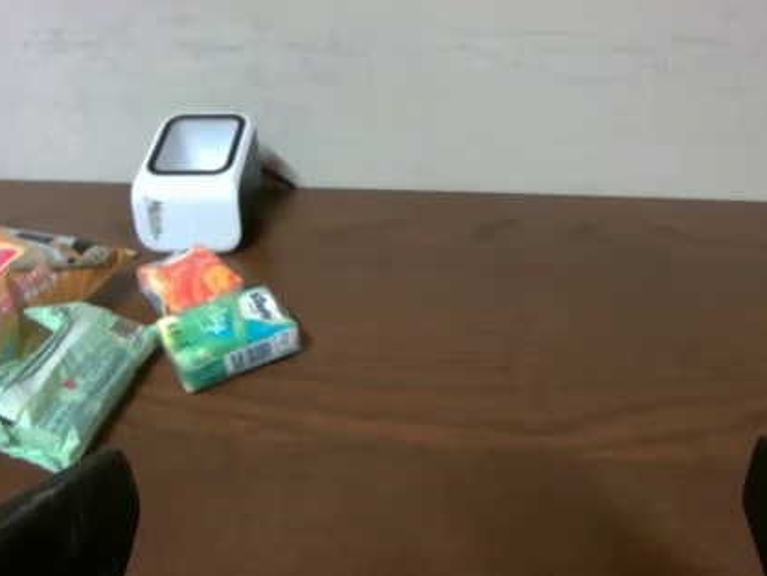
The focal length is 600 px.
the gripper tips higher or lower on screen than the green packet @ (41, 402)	lower
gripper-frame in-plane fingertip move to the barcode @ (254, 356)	108 mm left, then 119 mm down
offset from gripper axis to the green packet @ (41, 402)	199 mm left, then 109 mm down
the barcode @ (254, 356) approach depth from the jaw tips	237 mm
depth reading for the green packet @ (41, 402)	301 mm
